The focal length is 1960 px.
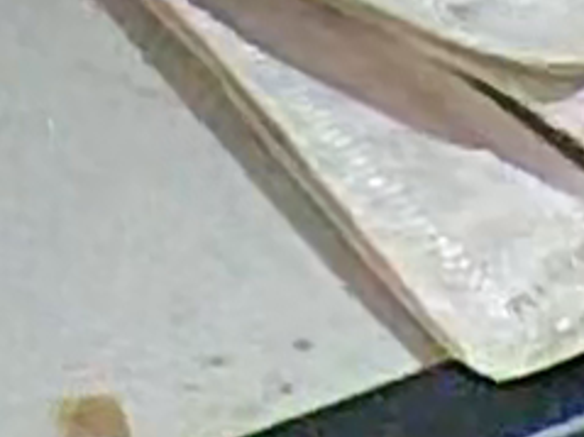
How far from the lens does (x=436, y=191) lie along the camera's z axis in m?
0.249

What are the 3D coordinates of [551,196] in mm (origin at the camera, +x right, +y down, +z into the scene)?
(32, -3, 244)

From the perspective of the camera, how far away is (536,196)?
0.804 ft

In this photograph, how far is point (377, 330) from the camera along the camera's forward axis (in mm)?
234

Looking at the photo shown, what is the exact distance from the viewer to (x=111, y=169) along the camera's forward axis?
0.262 m

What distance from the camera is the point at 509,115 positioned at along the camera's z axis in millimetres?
255

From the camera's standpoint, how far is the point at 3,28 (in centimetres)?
29.4

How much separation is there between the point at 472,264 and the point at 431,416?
0.073 feet

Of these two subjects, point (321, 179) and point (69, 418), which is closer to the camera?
point (69, 418)

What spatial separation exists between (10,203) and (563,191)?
71 mm

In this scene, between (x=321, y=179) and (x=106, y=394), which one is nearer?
(x=106, y=394)

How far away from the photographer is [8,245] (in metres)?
0.245

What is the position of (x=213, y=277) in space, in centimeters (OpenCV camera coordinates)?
(-1.0, 0.7, 24.1)

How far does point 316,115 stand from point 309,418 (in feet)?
0.177

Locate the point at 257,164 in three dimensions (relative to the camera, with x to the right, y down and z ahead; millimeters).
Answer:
(-5, -7, 263)

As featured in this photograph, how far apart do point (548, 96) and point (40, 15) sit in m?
0.085

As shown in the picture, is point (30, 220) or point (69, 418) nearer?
point (69, 418)

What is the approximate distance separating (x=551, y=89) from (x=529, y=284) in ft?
0.104

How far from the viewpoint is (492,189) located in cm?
24.8

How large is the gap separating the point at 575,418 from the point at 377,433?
0.023 meters

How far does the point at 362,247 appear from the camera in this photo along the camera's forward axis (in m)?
0.243
